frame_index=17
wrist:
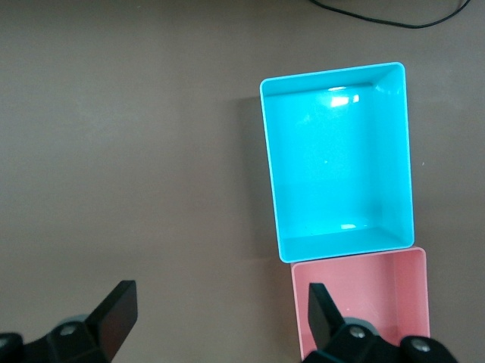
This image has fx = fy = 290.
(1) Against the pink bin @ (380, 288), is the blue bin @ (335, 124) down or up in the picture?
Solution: up
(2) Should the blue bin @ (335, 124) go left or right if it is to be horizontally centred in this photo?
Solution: left
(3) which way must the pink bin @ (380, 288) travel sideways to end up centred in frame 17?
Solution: left
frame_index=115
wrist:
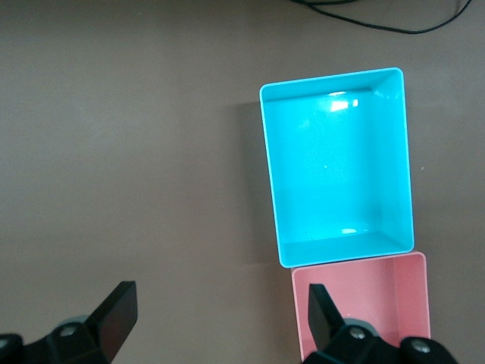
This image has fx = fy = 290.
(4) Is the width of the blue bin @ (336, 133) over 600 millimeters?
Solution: nope
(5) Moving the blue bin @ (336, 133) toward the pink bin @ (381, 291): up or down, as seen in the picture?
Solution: down
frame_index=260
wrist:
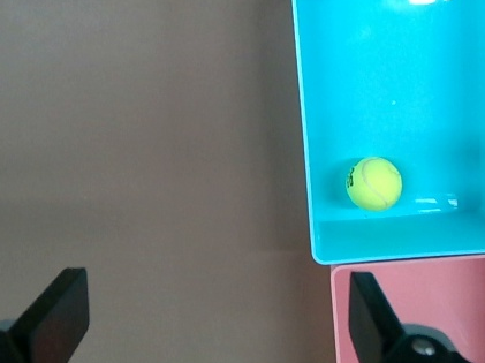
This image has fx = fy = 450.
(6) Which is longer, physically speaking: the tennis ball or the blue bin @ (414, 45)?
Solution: the blue bin
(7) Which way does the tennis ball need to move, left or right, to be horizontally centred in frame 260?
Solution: left
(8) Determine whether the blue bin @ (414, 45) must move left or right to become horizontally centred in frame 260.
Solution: left
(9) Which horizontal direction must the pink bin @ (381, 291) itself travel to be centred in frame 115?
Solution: left
